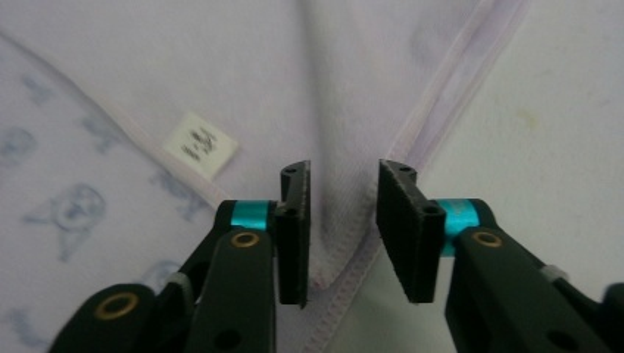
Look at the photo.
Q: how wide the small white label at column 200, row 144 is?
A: 0.8 inches.
